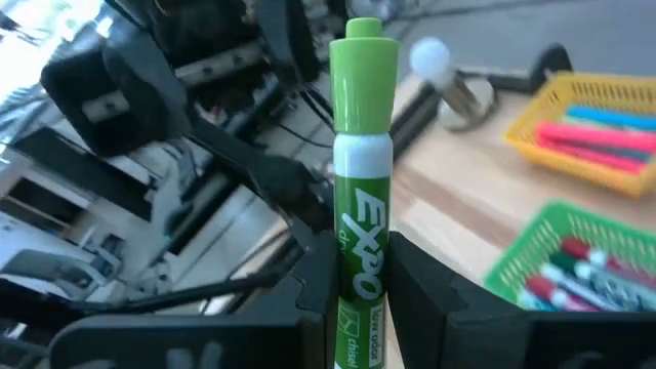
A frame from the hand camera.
- how to center the jaws on the pink marker seen at (545, 290)? left or right, up or down, how much
Measure in mm. Return JSON. Use signs: + is right and up.
- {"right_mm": 197, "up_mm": -149}
- Say the move that gets the fingers lined up with the yellow basket seen at (613, 92). Measure in mm. Return JSON. Use signs: + is right and up.
- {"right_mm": 303, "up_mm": 24}
- At what distance from the camera does the yellow basket seen at (613, 92) appear? Measure in mm. Return JSON.
- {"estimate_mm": 363}
- Which of the green basket seen at (561, 220) and the dark green cap seen at (365, 52) is closer to the fingertips? Return JSON.
- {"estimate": "dark green cap"}
